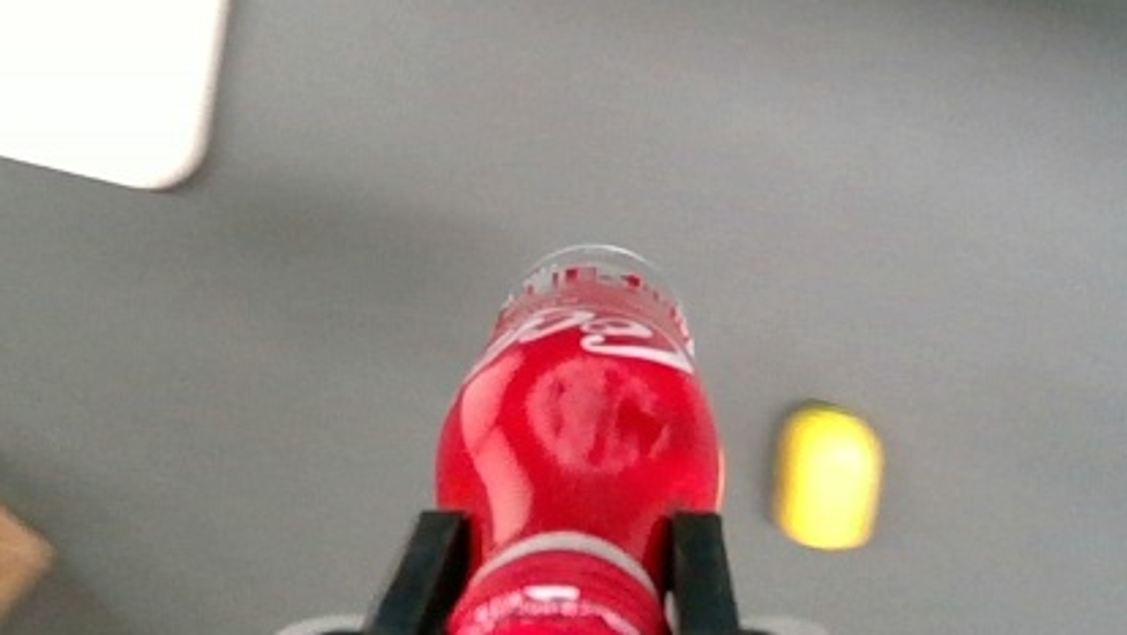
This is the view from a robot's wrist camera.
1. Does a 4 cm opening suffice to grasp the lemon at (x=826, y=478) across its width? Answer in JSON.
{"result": false}
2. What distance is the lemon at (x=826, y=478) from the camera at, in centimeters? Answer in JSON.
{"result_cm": 57.6}
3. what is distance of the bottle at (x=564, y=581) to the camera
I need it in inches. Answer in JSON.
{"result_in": 4.6}
